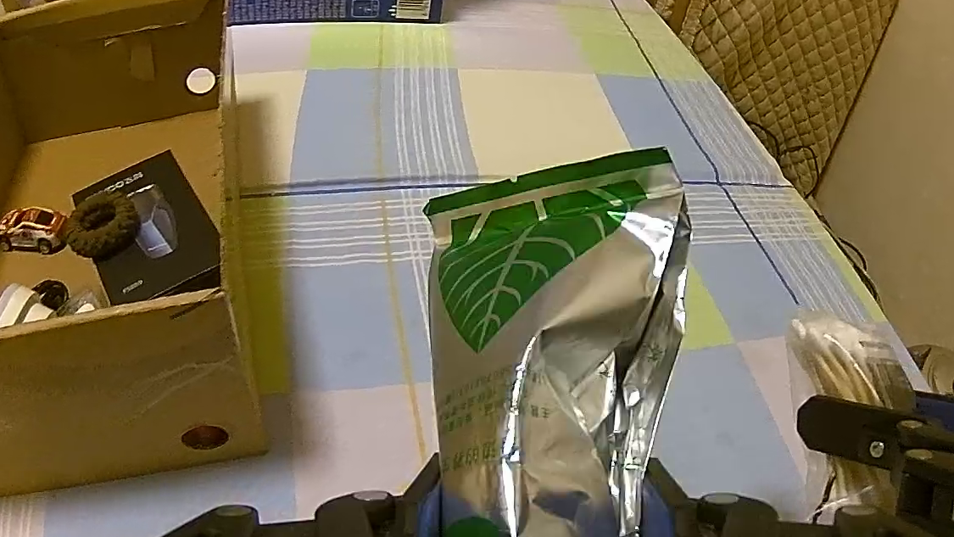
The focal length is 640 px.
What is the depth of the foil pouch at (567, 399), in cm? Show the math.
Actual span ≈ 5.2 cm
Edge pixels: (436, 399), (662, 399)
Span in the image = 662 - 436 = 226 px
Distance = focal length · actual span / span in the image = 640 · 5.2 / 226 = 14.7 cm
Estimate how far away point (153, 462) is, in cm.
27.1
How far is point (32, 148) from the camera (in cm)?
39.7
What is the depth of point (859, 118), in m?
1.031
